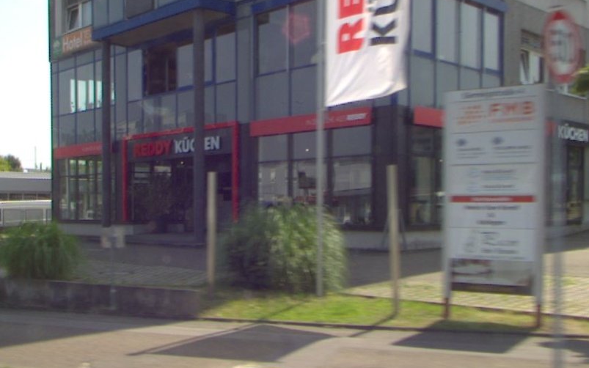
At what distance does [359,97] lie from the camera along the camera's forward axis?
10.9 metres

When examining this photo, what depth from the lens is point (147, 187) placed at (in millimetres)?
26886

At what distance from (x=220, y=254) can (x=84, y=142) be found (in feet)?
62.1

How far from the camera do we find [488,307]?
10.6 meters

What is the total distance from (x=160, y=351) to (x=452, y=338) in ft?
11.1

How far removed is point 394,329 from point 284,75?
13.5 meters

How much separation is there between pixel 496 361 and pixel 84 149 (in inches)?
965

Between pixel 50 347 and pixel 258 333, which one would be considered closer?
pixel 50 347

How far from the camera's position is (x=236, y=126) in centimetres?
2290

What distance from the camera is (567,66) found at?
606 cm

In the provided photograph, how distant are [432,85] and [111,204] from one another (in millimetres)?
12410

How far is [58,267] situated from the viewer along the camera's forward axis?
12.0 metres

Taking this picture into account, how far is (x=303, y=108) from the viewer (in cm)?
2112

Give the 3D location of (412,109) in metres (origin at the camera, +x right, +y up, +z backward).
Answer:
(3.05, 1.86, -19.51)

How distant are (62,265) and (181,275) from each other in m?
2.95

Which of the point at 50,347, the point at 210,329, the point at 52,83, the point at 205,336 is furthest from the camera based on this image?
the point at 52,83

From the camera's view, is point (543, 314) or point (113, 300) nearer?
point (543, 314)

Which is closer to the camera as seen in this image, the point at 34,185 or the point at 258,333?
the point at 258,333

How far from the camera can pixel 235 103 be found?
2310cm

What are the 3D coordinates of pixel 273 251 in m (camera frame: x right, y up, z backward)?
(-0.36, -1.05, -11.60)

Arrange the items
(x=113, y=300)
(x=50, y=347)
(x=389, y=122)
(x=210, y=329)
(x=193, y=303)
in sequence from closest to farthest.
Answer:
(x=50, y=347) → (x=210, y=329) → (x=193, y=303) → (x=113, y=300) → (x=389, y=122)

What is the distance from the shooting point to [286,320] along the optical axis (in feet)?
31.8

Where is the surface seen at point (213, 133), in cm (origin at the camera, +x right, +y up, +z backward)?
(-269, 161, -2378)
